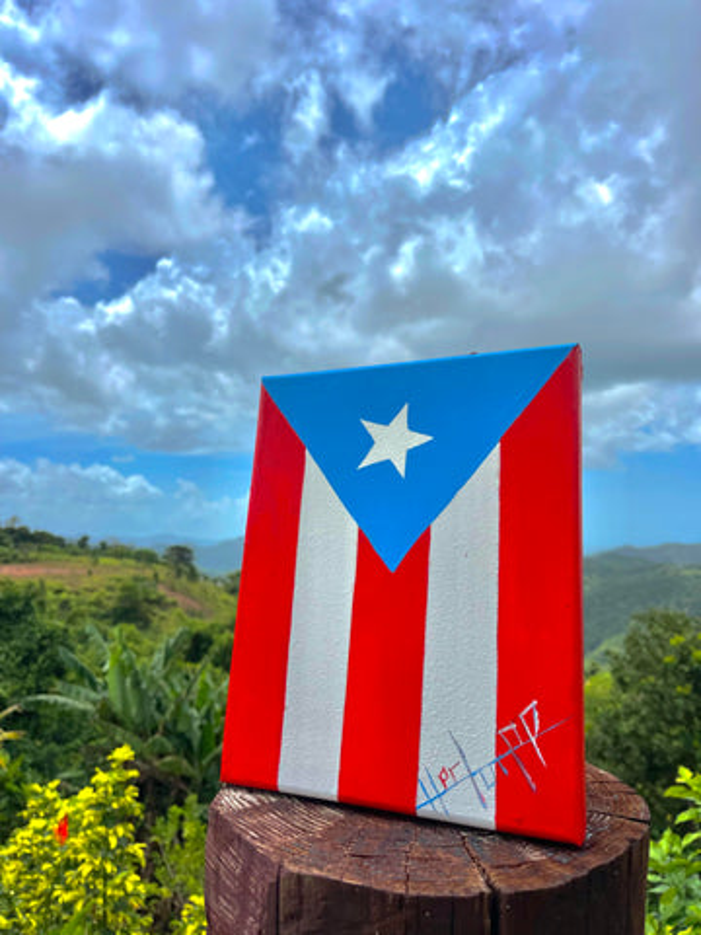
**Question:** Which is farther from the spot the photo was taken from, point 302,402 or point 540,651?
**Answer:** point 302,402

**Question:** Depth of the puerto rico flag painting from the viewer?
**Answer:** 0.484 m

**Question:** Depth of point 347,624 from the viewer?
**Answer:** 0.499 m

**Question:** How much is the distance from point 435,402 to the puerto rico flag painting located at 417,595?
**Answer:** 0.121 m

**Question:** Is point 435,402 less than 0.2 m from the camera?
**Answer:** nope

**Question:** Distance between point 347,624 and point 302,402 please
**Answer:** 0.150 m

